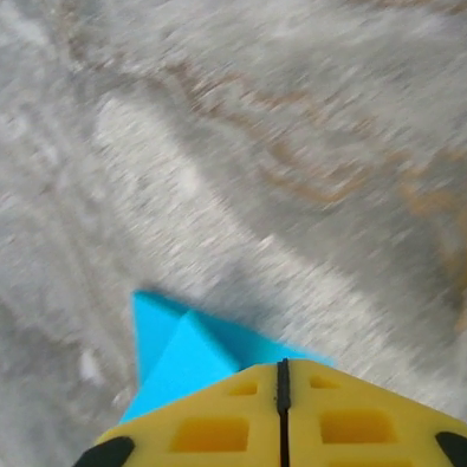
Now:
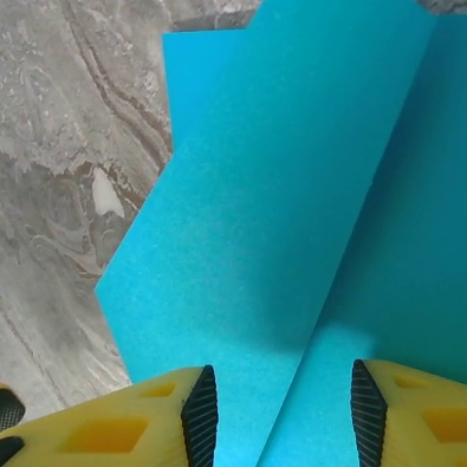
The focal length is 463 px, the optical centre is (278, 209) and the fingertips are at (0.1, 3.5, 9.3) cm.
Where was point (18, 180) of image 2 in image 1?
[19, 331]
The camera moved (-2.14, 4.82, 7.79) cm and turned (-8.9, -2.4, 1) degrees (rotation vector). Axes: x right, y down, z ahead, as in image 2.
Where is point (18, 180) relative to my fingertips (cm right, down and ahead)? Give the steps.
Match in image 1: (19, 331)
Lens distortion: small
Without the rotation = (19, 331) rotated by (8.9, 2.4, -1) degrees = (52, 259)
Parallax in y = 259 - 180 = 79 px
Pixels from centre = 259 - 209 = 50 px
Depth = (focal length * move down - pixels from centre * move ahead) / parallax = (463 * 4.82 - 50 * 7.79) / 79 = (2231.66 - 389.5) / 79 = 1842.16 / 79 = 23.3 cm
Right of the camera = (x - centre x) * depth / focal length = (18 - 278) * 23.3 / 463 = -13.1 cm
Down from the camera = (y - centre y) * depth / focal length = (180 - 209) * 23.3 / 463 = -1.5 cm
Offset = (right, down, depth) - fingertips = (-13.1, -1.5, 23.3) - (0.1, 3.5, 9.3) = (-13.2, -5.0, 14.0) cm
Is that point where the fingertips would close? no
